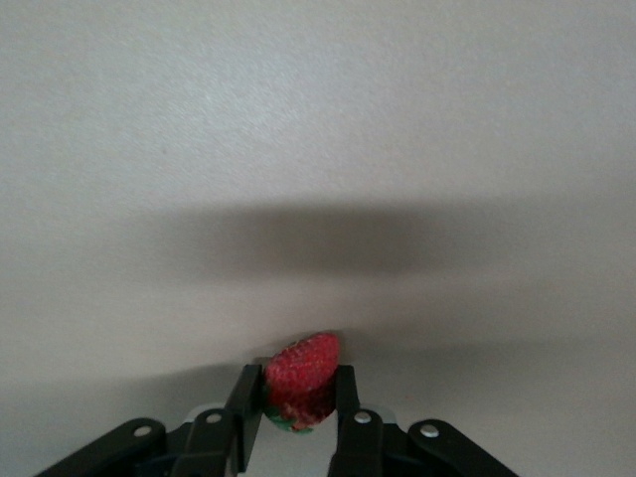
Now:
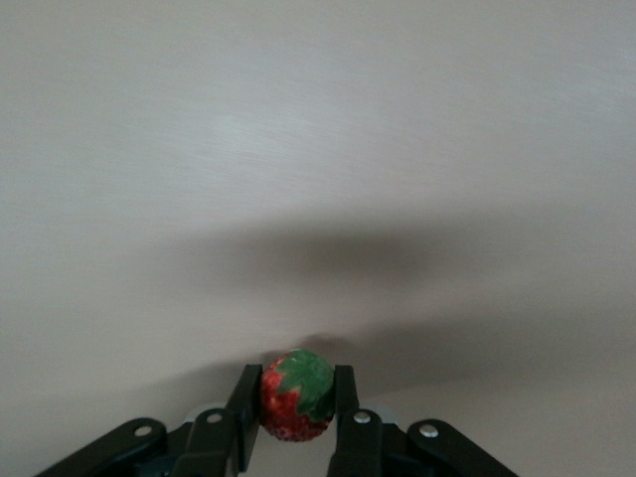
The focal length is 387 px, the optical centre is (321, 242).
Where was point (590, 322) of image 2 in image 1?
[486, 255]
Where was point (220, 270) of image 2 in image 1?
[61, 142]
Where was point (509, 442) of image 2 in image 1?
[383, 380]
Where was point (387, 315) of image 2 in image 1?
[257, 220]
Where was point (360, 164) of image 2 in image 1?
[238, 32]
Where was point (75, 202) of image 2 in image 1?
out of view
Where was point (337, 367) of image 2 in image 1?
on the gripper
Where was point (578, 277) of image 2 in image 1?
[479, 202]
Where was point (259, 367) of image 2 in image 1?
on the gripper
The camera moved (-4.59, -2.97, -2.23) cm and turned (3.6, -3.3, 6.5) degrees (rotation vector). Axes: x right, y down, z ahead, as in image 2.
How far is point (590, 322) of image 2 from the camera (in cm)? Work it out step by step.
In image 1: (486, 255)
Lens distortion: small
Corrected for the turn = (486, 255) rotated by (-3.6, 3.3, -6.5) degrees = (515, 259)
Disparity in x = 515 - 590 = -75 px
Pixels from centre = 515 - 321 = 194 px
Depth = (focal length * move right - pixels from centre * move ahead) / disparity = (387 * (-4.59) - 194 * (-2.23)) / (-75) = (-1776.33 - (-432.62)) / (-75) = -1343.71 / (-75) = 17.9 cm
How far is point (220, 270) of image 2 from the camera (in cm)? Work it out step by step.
In image 1: (61, 142)
Lens distortion: small
Corrected for the turn = (61, 142) rotated by (-3.6, 3.3, -6.5) degrees = (87, 198)
Disparity in x = 87 - 220 = -133 px
Pixels from centre = 87 - 321 = -234 px
Depth = (focal length * move right - pixels from centre * move ahead) / disparity = (387 * (-4.59) - (-234) * (-2.23)) / (-133) = (-1776.33 - 521.82) / (-133) = -2298.15 / (-133) = 17.3 cm
